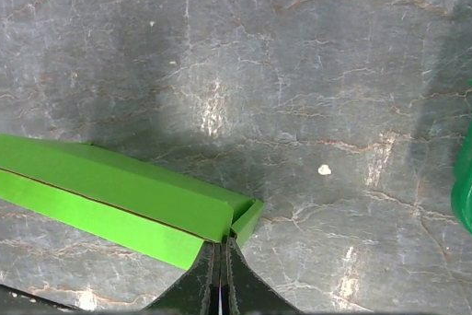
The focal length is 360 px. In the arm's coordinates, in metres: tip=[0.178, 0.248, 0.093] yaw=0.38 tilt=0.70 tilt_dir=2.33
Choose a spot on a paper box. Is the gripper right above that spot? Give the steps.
Paper box: at (159, 212)
Spot straight below the gripper: (241, 221)
Offset right in the picture ≈ -0.025 m
Offset up in the picture ≈ 0.014 m
Picture right, in the arm's axes = (cos(yaw), sin(yaw)) = (cos(0.38), sin(0.38)) = (0.929, 0.371)
Picture up, in the arm's axes = (-sin(yaw), cos(yaw)) = (-0.371, 0.929)
Move = offset right · picture right + offset up · picture up = -0.025 · (0.929, 0.371) + 0.014 · (-0.371, 0.929) = (-0.028, 0.004) m
Goal = tip + move = (0.178, 0.248) + (-0.028, 0.004) = (0.150, 0.252) m
Distance to move = √((-0.028)² + 0.004²) = 0.028 m
Lined up (within 0.02 m)? 0.028 ≥ 0.02, so no
